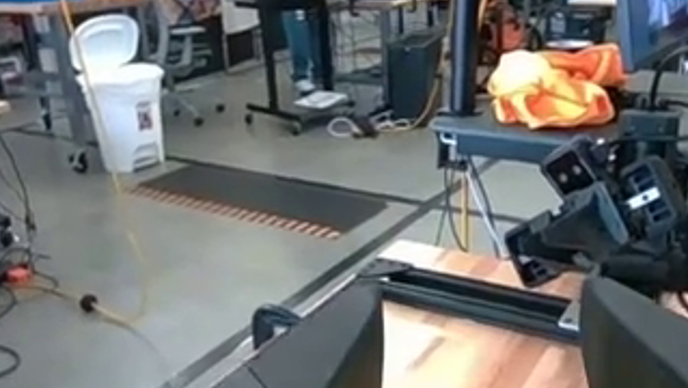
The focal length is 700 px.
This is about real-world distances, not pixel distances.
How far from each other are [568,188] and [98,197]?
3.819m

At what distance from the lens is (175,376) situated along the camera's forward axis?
2.391m

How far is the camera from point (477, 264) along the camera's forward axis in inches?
40.60

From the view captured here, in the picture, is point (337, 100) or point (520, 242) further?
point (337, 100)

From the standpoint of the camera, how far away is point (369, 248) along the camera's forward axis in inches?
128.35

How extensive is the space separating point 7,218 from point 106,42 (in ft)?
4.498

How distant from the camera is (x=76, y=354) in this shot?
8.423ft

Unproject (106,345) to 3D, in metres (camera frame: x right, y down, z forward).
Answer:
(-0.841, 0.546, 2.616)

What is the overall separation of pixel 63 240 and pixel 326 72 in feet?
8.756

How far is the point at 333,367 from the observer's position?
0.075 meters

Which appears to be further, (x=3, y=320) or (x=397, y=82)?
(x=397, y=82)

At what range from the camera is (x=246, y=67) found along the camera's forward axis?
247.11 inches

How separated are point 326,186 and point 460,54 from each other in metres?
2.827

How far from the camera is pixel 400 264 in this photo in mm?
1035

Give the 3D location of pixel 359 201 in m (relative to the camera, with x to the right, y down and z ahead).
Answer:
(0.094, 0.040, 3.821)

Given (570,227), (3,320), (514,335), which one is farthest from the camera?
(3,320)

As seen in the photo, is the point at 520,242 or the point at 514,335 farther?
the point at 514,335

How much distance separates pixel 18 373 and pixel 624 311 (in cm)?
270.1

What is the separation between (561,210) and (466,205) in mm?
815

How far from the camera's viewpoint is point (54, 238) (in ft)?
11.841

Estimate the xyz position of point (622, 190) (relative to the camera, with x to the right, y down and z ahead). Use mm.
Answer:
(248, -3, 600)

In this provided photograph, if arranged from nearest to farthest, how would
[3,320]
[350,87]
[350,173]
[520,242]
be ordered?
[520,242]
[3,320]
[350,173]
[350,87]

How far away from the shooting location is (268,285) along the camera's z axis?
297.6 cm
